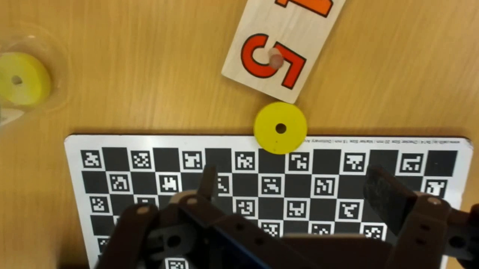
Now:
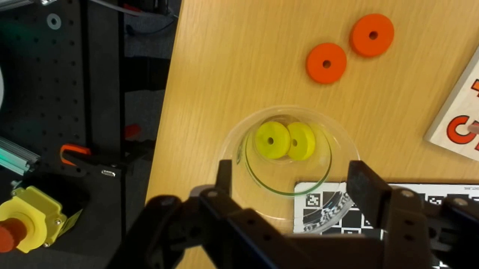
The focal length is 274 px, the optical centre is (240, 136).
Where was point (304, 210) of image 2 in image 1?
[83, 172]
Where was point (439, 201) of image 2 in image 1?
[250, 159]
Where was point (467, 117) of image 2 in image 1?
[265, 37]
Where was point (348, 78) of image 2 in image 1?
out of view
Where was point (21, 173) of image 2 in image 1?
out of view
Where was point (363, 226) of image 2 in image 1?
[160, 192]
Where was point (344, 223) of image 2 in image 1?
[137, 189]
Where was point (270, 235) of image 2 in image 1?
on the gripper
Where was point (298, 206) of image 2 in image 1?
[73, 168]
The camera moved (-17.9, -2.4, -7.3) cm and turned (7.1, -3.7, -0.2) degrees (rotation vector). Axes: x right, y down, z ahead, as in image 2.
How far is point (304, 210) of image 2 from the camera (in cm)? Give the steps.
In image 1: (83, 172)
Lens distortion: small
With the camera's turn undone = (83, 172) rotated by (-7.1, 3.7, 0.2) degrees = (102, 205)
Shift in x = 102 - 304 = -202 px
Pixels from centre = 102 - 240 = -138 px
Depth = (focal length * move right - pixels from centre * move ahead) / shift = (274 * (-17.9) - (-138) * (-7.3)) / (-202) = (-4904.6 - 1007.4) / (-202) = -5912 / (-202) = 29.3 cm
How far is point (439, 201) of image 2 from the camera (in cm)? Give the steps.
In image 1: (250, 159)
Lens distortion: small
With the camera's turn undone = (250, 159) rotated by (-7.1, 3.7, 0.2) degrees = (268, 194)
Shift in x = 268 - 439 = -171 px
Pixels from centre = 268 - 240 = 28 px
Depth = (focal length * move right - pixels from centre * move ahead) / shift = (274 * (-17.9) - 28 * (-7.3)) / (-171) = (-4904.6 - (-204.4)) / (-171) = -4700.2 / (-171) = 27.5 cm
